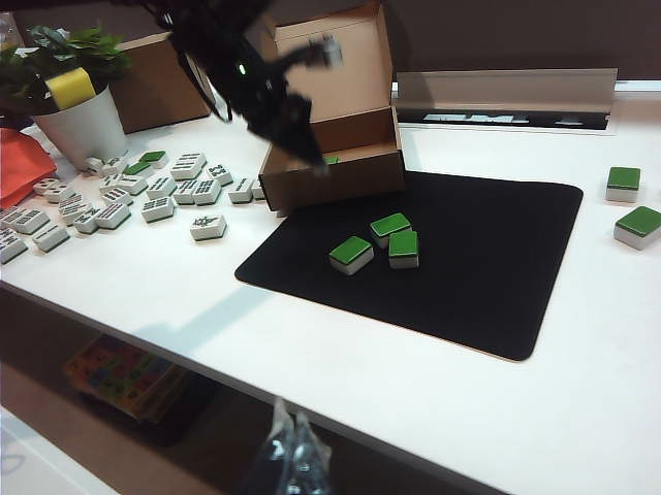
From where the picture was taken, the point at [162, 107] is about 106.5 cm away.
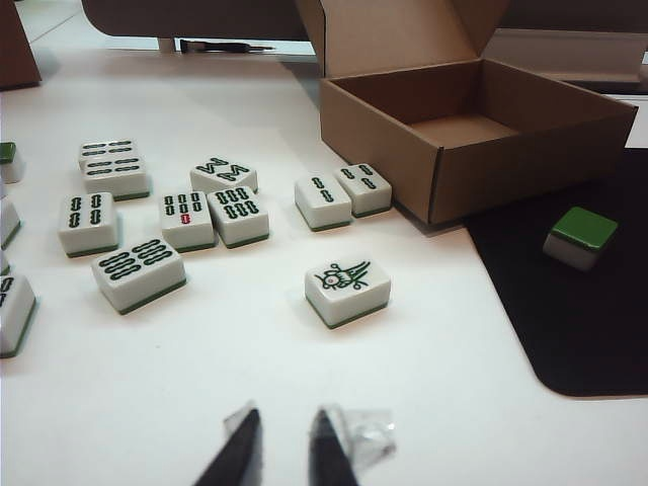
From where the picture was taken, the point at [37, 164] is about 40.2 cm away.
